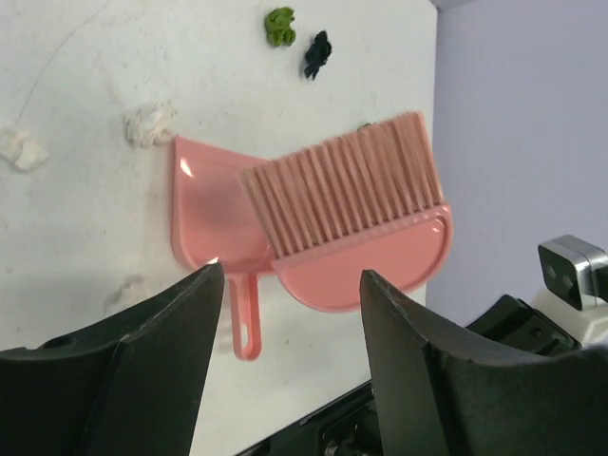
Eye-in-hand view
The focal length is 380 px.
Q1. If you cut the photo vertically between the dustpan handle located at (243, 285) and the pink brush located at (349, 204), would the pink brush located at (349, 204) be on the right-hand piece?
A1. yes

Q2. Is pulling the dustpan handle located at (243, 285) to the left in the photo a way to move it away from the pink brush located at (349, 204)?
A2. yes

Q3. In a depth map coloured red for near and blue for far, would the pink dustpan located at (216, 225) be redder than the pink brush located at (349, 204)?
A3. no

